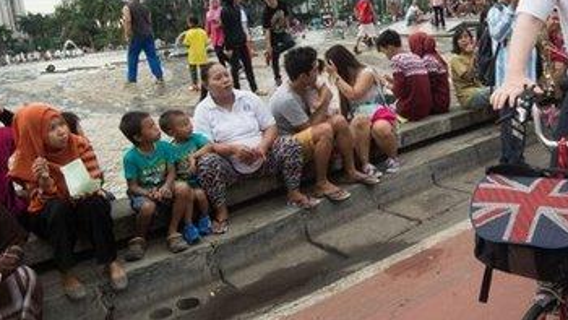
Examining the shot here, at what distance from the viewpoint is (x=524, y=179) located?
6.87ft

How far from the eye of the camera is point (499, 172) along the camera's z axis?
2171mm

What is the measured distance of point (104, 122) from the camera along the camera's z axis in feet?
27.5

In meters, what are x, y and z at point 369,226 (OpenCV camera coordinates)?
(0.70, 0.54, 4.88)

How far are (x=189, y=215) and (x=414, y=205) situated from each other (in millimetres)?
2021

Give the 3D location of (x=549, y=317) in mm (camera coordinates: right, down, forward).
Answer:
(1010, 595, 2273)

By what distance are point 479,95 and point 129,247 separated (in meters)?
4.15

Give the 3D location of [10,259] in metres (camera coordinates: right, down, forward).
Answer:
(-1.57, 0.56, 3.49)

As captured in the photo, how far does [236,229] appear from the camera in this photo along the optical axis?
4.53m

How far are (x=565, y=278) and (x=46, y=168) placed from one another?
3137 millimetres

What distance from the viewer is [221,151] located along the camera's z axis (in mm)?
4637

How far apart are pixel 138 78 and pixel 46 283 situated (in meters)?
9.31

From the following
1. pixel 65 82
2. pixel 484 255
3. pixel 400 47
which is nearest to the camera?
pixel 484 255

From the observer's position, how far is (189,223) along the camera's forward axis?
4378mm

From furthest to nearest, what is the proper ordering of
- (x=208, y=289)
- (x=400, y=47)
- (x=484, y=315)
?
(x=400, y=47) → (x=208, y=289) → (x=484, y=315)

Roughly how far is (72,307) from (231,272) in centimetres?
110

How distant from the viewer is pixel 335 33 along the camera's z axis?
29383 mm

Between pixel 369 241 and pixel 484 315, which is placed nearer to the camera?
pixel 484 315

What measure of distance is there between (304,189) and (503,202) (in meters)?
3.24

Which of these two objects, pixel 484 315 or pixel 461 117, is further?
pixel 461 117

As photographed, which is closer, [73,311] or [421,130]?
[73,311]

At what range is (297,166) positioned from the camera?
15.8 ft

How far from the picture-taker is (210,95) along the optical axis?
4.96 m
